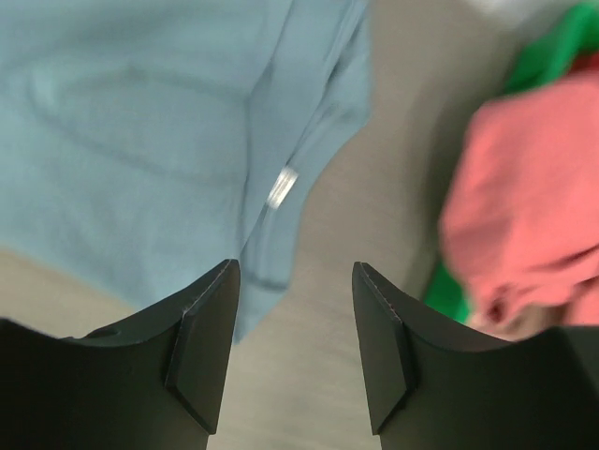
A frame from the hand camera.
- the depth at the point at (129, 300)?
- Somewhere near 0.267 meters.
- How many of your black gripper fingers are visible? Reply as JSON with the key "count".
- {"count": 2}
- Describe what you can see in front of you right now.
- A blue-grey piece of fabric with a small white tag lies on a plain greyish-beige surface at the left. On the right there is blurry coral-red fabric with something bright green beside it. My black gripper fingers are visible along the bottom edge.
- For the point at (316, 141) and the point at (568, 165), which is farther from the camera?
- The point at (316, 141) is further away.
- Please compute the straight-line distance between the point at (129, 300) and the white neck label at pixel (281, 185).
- It's about 0.141 meters.
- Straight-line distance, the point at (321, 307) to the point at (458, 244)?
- Straight line: 0.119 meters.
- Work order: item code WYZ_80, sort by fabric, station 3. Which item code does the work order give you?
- WYZ_80
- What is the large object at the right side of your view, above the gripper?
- It is a bunched-up piece of coral-red fabric.
